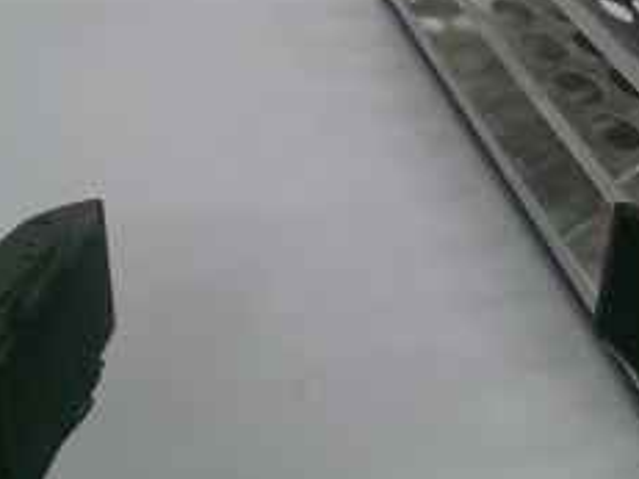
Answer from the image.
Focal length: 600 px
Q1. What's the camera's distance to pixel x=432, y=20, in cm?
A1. Close to 27.3 centimeters.

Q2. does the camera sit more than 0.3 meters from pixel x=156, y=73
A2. No

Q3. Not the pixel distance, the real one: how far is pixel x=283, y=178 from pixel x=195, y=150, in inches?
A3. Straight line: 1.3 inches.

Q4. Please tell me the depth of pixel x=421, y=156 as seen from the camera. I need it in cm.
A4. That's 23.7 centimeters.

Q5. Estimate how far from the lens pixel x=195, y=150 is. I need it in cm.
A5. About 21.6 centimeters.

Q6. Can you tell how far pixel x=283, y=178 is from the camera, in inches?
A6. Looks like 8.5 inches.

